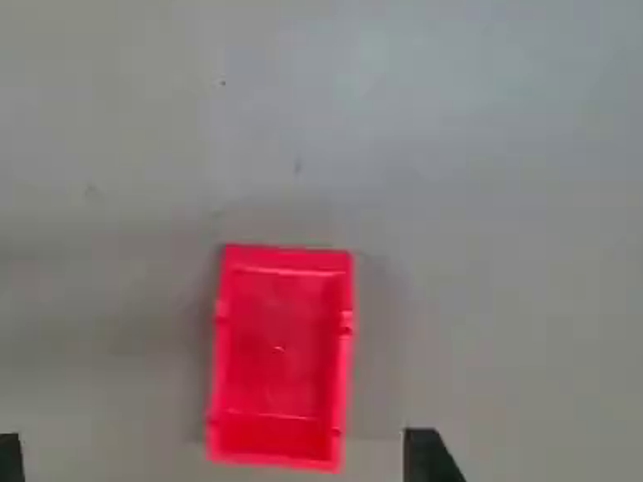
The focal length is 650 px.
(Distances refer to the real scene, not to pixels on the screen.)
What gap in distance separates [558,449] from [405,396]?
0.15 metres

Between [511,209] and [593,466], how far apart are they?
25.6cm

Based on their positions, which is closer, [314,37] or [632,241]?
[314,37]

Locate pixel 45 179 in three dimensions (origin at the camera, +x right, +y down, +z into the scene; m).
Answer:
(-0.254, -0.057, 0.571)

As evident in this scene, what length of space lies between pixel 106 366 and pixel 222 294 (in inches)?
6.49

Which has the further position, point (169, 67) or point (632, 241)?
point (632, 241)

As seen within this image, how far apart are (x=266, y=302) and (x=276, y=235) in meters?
0.06

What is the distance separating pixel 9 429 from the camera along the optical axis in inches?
24.09

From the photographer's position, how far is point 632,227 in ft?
1.97

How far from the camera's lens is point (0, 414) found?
0.61 m

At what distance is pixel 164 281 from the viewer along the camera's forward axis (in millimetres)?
592

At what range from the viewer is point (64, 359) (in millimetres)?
601

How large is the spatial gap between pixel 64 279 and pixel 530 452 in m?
0.47

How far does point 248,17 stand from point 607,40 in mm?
309

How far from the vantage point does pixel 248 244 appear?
0.59 meters

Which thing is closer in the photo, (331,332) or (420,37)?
(420,37)

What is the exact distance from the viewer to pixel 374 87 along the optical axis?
1.866 feet

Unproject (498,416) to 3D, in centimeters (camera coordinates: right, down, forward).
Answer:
(16.2, 16.2, 62.5)

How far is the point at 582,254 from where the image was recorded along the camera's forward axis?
0.60m

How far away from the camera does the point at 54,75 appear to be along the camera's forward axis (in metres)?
0.56

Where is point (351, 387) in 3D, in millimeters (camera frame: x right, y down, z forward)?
(27, 136, 616)
